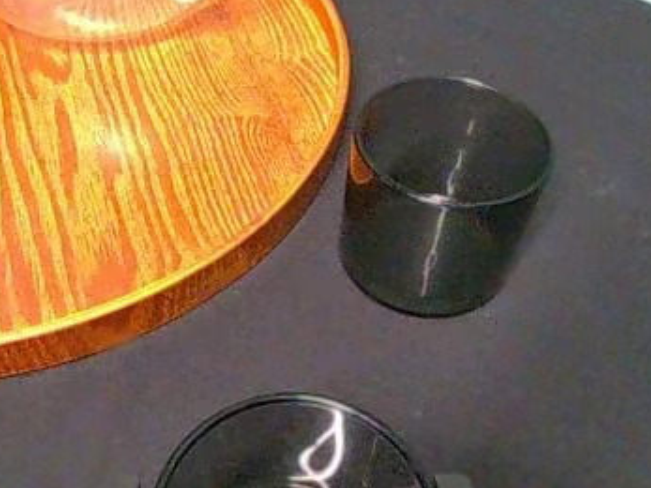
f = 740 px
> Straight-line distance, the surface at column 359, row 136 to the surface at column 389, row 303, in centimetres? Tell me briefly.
My estimate is 6.1 centimeters.
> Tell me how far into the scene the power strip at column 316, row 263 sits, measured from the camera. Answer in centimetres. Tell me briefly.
I'd need a view that shows the power strip, and this one doesn't.
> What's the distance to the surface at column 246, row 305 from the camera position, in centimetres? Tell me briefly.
It's 26.8 centimeters away.
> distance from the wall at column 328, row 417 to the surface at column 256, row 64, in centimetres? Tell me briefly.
I don't see any wall in this image.
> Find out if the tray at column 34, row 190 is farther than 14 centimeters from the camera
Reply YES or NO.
YES
